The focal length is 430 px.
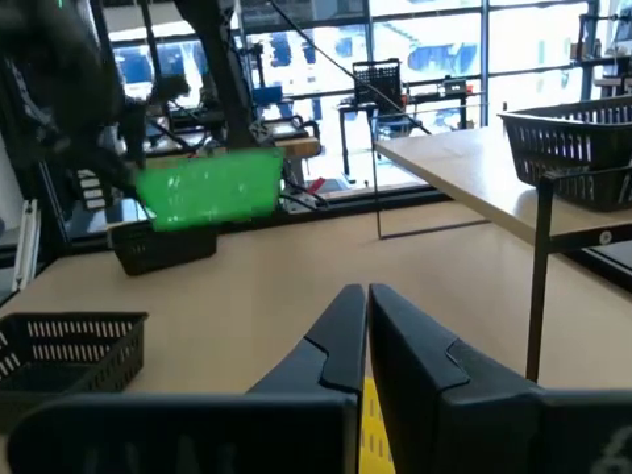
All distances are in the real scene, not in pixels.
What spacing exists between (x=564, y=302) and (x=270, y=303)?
306mm

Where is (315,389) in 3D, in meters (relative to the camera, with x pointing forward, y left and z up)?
(0.060, 0.000, -0.021)

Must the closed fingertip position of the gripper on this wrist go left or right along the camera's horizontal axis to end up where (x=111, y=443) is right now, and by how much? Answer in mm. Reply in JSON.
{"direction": "left", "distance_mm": 33}

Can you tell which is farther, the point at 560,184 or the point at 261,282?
the point at 261,282

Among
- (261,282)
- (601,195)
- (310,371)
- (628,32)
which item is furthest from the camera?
(628,32)

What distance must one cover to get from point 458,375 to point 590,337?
1.203 ft

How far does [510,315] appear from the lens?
40.2 centimetres

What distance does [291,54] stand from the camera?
7.848ft

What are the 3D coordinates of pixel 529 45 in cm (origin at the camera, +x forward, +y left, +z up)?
(280.1, -143.0, 128.0)

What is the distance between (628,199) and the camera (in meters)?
0.234

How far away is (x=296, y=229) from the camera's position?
0.720m

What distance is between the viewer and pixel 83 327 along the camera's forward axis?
408 millimetres

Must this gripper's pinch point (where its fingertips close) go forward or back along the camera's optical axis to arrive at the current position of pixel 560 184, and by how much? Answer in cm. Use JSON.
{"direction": "forward", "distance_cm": 15.5}

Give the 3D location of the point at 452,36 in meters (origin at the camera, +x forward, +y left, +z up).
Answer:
(2.760, -0.888, 1.306)

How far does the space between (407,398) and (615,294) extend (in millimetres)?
437

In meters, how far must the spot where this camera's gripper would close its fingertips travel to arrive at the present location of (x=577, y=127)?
0.202

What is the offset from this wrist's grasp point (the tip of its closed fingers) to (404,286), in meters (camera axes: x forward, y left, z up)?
(0.376, -0.085, -0.037)

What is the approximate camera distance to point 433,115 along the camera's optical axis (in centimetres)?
271.6

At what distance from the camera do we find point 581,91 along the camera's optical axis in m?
2.884

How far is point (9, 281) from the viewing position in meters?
0.674

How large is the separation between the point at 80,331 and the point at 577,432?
451 millimetres

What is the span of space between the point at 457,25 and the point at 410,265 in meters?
2.743

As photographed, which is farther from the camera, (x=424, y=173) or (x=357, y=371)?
(x=424, y=173)

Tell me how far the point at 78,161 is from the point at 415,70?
2738mm

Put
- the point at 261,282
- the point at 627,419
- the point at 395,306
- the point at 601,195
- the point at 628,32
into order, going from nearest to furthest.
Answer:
the point at 627,419 < the point at 395,306 < the point at 601,195 < the point at 261,282 < the point at 628,32

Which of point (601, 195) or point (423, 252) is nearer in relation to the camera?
point (601, 195)

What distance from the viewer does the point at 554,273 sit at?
1.518 feet
